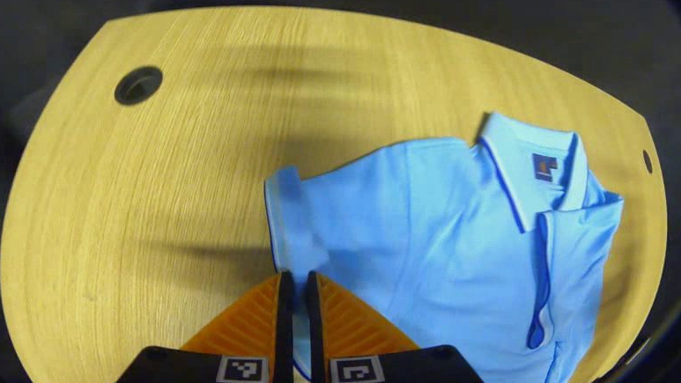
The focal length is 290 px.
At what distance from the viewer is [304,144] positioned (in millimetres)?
215

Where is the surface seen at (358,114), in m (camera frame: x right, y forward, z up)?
(0.016, 0.228, 0.072)

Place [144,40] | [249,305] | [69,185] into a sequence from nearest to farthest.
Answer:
[249,305]
[69,185]
[144,40]

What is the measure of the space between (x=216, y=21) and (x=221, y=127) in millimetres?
167

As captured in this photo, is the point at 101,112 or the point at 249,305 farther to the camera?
the point at 101,112

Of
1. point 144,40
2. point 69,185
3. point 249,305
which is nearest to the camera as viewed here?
point 249,305

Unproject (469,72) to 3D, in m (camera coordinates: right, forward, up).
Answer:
(0.148, 0.264, 0.144)

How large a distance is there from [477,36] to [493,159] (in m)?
0.21

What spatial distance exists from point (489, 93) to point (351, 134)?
0.568 ft

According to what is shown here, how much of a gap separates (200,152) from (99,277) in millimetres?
152

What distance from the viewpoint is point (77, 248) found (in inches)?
6.25

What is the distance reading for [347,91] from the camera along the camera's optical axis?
234mm

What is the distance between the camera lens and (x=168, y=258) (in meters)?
0.17

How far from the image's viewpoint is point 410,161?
21.6 cm

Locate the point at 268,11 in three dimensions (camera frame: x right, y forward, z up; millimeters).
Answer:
(-76, 253, 235)

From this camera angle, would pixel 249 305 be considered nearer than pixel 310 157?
Yes

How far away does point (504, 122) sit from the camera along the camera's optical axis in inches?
9.38

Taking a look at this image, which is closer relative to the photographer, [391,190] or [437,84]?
[391,190]

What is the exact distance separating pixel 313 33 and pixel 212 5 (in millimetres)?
142

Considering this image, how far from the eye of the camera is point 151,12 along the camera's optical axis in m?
0.23

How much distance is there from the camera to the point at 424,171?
0.22 m

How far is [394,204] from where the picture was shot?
0.683 feet

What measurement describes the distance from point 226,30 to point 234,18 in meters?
0.03
